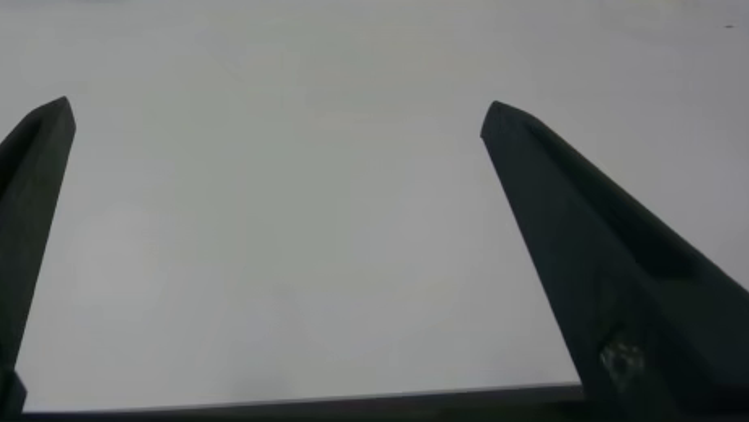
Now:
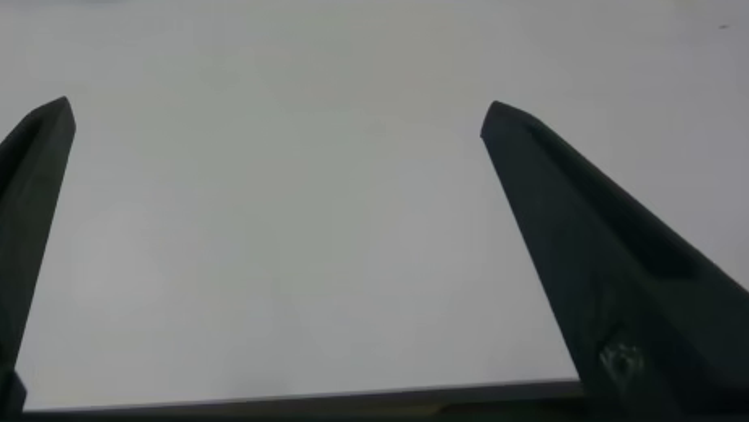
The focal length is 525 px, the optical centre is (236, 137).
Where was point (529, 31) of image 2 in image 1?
[533, 31]
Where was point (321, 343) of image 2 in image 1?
[324, 345]
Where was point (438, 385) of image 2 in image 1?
[442, 388]
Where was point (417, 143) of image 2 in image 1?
[420, 143]
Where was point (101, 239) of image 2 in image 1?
[102, 240]
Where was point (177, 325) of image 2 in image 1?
[179, 327]
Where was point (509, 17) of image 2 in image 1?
[513, 16]
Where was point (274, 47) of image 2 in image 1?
[276, 46]
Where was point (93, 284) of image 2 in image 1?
[94, 286]
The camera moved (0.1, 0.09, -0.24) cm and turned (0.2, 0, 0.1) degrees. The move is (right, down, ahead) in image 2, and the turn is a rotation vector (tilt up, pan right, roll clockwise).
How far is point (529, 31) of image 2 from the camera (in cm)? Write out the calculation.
Same point in image 1: (533, 31)
Lens distortion: small
Without the rotation = (533, 31) rotated by (-0.2, 0, -0.1) degrees = (533, 32)
Shift in x = 533 - 529 = 4 px, too small to triangulate
Depth: about 39.3 cm
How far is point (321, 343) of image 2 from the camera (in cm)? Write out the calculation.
Same point in image 1: (324, 345)
Lens distortion: small
Without the rotation = (324, 345) rotated by (-0.2, 0, -0.1) degrees = (324, 347)
Shift in y = 347 - 343 = 4 px, too small to triangulate
Depth: about 22.8 cm
